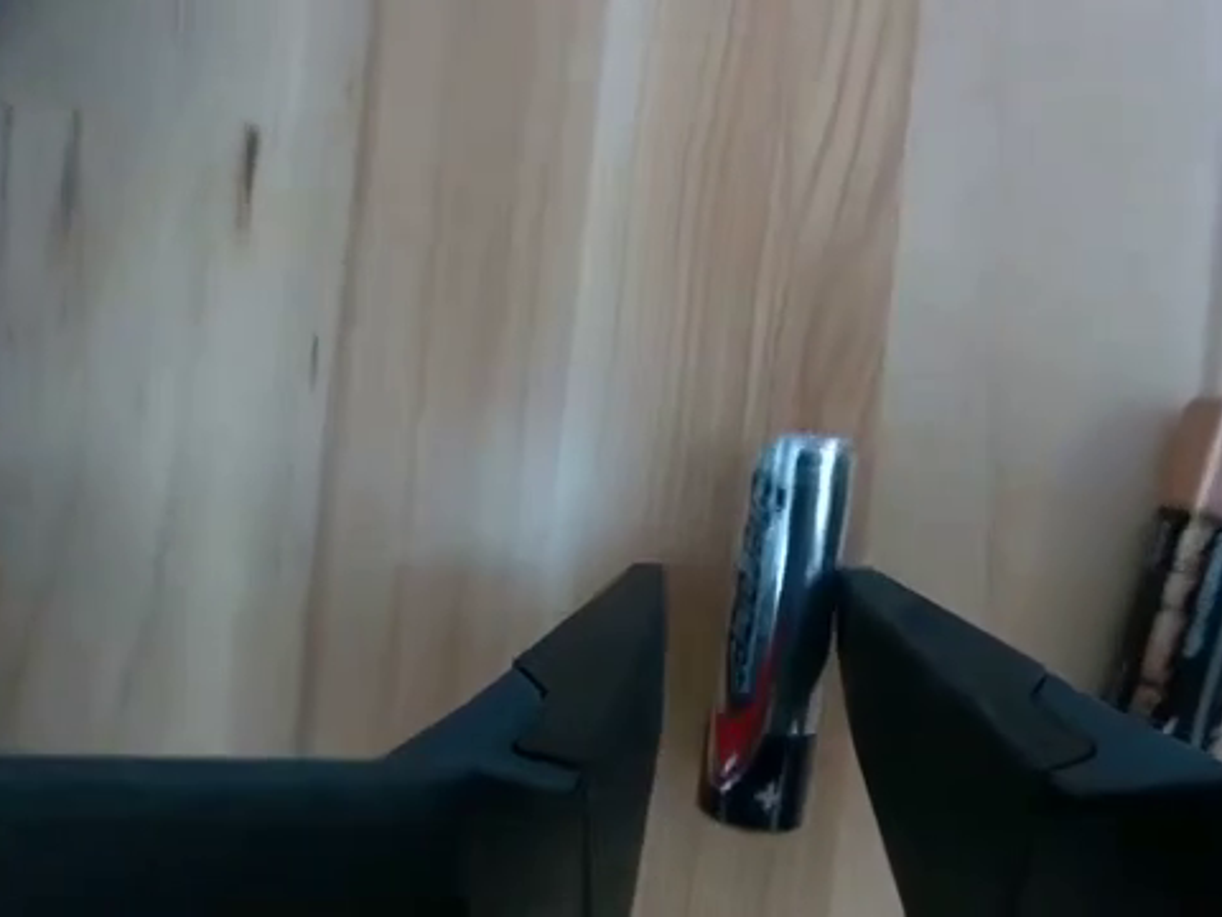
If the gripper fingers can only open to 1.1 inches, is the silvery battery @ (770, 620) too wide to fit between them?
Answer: Nope.
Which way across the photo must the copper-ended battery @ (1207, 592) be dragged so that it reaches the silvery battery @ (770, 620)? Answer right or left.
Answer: Left.
